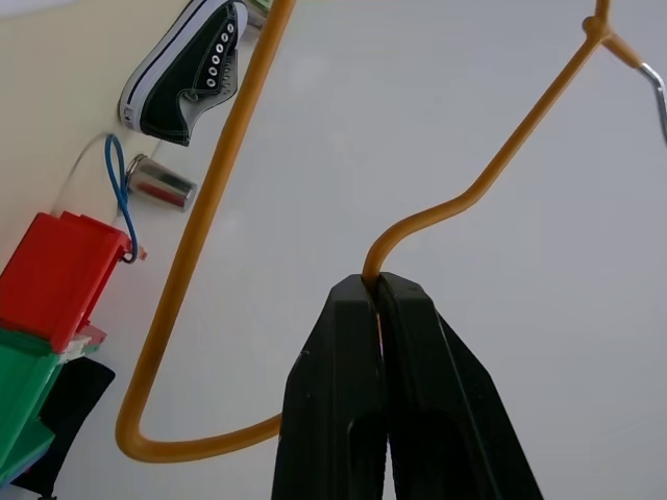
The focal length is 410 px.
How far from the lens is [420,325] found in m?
0.073

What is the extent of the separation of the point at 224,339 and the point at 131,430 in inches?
21.45

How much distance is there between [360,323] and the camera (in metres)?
0.074

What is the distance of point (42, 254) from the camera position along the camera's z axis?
0.392 metres

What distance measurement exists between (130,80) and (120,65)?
31 mm

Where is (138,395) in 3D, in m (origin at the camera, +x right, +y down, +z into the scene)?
(-0.040, 0.031, 0.086)

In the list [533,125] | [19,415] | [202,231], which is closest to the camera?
[202,231]

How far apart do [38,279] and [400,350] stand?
0.431m

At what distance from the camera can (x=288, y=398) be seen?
6.5cm

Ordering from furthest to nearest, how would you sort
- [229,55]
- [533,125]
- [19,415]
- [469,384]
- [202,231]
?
[229,55], [19,415], [533,125], [202,231], [469,384]

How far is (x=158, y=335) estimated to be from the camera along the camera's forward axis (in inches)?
3.45

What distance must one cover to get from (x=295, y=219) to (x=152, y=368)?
575 mm

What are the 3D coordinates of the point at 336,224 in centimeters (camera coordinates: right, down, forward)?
(1.2, -4.1, 65.8)

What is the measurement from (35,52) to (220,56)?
0.925 feet

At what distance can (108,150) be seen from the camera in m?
0.422

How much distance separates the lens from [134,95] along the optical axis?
44.6 centimetres

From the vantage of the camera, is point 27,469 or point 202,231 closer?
point 202,231

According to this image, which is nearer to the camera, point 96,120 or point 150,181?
point 96,120

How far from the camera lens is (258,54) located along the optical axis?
88 millimetres

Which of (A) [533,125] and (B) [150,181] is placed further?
(B) [150,181]

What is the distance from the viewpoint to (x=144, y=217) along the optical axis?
61.0 centimetres

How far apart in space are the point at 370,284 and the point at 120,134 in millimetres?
496

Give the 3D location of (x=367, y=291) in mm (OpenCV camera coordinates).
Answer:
(8, 9, 88)
